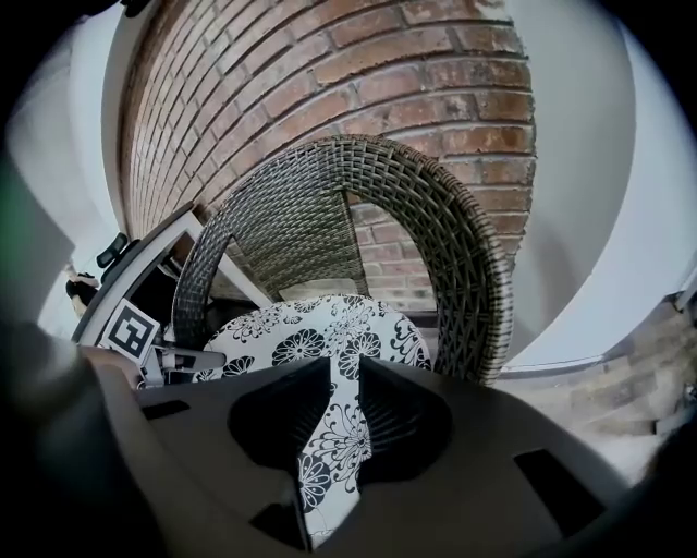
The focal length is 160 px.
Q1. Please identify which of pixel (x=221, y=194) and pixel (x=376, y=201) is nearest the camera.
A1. pixel (x=376, y=201)

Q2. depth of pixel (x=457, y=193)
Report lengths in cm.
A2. 10.2

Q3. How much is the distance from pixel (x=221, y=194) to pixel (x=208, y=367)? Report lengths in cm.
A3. 50.4

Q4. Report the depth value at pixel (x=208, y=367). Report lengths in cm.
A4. 20.1

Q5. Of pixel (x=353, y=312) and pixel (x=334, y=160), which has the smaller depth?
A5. pixel (x=334, y=160)

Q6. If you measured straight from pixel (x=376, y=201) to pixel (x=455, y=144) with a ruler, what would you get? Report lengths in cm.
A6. 19.9

